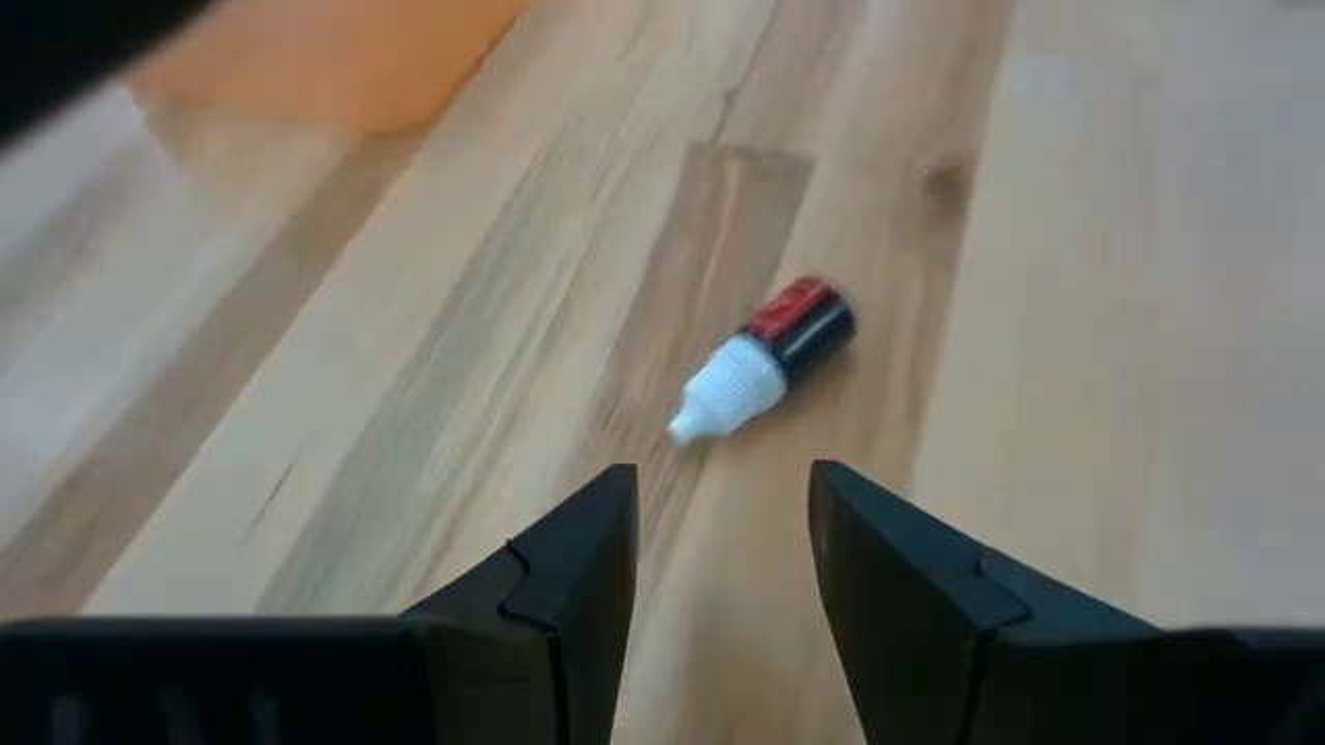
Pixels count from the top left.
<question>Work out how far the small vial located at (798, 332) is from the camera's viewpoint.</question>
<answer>The estimated depth of the small vial located at (798, 332) from the camera is 0.146m.</answer>
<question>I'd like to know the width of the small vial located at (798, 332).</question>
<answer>The width across the small vial located at (798, 332) works out to 0.017m.</answer>
